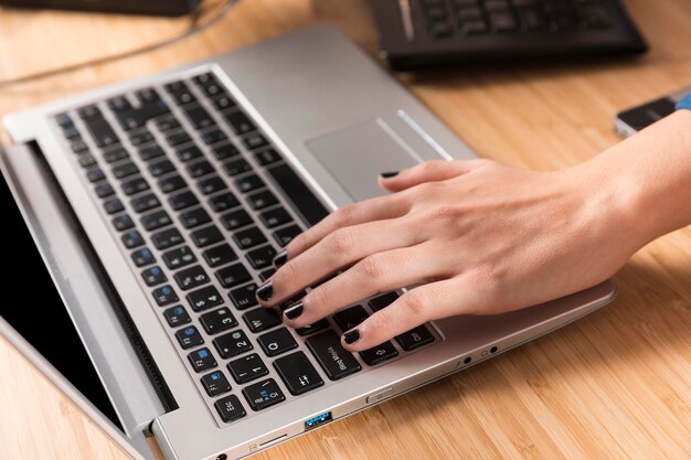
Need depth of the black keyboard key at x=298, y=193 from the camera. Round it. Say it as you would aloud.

Ninety-one centimetres

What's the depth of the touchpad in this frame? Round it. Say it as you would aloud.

Ninety-four centimetres

